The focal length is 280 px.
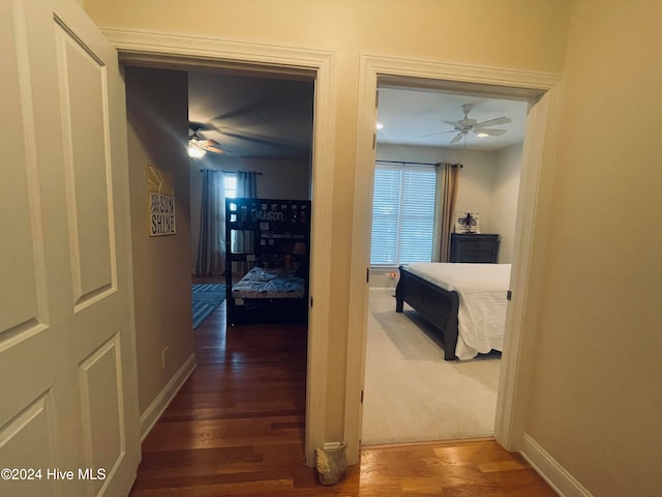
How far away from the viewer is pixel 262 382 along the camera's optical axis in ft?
7.45

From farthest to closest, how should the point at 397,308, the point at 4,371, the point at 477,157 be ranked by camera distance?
the point at 477,157, the point at 397,308, the point at 4,371

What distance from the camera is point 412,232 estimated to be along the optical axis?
17.8 ft

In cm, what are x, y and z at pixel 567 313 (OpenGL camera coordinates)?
(120, -33, -141)

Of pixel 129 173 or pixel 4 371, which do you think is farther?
pixel 129 173

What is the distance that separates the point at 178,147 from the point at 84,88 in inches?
44.5

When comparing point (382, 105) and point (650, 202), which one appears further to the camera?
point (382, 105)

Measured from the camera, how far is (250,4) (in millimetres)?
1238

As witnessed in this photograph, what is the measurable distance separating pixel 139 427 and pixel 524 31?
9.16 ft

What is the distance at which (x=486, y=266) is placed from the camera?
3746 mm

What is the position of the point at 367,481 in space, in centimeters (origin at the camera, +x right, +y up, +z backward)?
(19, -120, -143)

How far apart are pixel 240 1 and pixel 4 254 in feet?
4.26

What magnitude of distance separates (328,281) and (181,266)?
56.7 inches

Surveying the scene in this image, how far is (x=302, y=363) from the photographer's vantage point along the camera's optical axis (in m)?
2.58

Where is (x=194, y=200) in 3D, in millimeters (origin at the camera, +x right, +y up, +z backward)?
(-3005, 1063, -6129)

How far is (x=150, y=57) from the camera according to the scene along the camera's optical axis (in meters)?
1.23

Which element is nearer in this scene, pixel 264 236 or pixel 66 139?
pixel 66 139

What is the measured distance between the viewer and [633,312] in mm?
1122

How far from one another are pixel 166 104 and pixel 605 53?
7.98 feet

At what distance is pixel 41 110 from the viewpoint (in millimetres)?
785

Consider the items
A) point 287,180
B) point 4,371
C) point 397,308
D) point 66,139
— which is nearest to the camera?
point 4,371

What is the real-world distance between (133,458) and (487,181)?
6.09 meters

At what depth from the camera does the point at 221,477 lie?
4.66 ft
